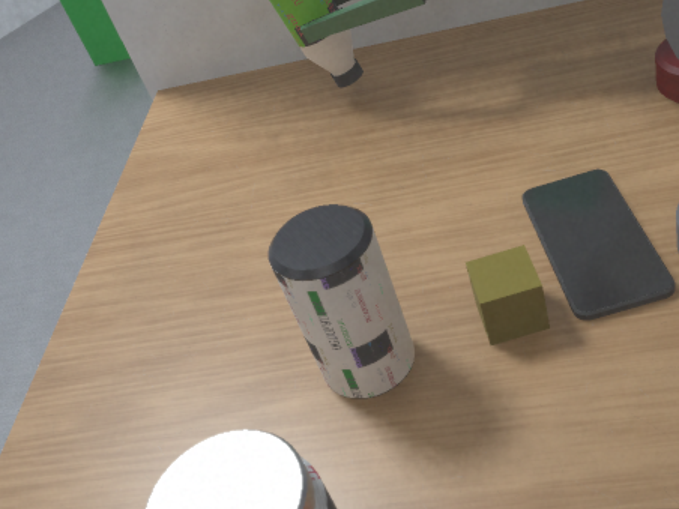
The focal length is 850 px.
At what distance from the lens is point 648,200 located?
627 millimetres

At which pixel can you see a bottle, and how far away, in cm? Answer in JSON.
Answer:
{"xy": [304, 6], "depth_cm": 77.5}

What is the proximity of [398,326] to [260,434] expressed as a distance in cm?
18.7

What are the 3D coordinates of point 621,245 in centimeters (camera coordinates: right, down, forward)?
(20.0, -0.6, 59.0)

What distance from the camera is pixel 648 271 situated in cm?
56.6

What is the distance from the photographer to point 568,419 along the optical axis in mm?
509

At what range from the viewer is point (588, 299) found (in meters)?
0.563

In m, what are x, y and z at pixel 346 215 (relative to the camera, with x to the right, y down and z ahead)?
(0.004, -0.024, 0.518)

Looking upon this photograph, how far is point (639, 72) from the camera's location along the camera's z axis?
74.9 centimetres

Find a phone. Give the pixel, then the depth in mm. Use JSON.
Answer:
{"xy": [597, 245], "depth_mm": 597}

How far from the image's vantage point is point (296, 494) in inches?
13.69

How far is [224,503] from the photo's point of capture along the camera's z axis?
13.98 inches

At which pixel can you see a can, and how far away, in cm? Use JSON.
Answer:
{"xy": [343, 299], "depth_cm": 50.2}

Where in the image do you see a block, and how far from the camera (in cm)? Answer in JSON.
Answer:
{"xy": [508, 295], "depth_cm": 54.1}

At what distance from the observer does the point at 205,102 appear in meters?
0.935
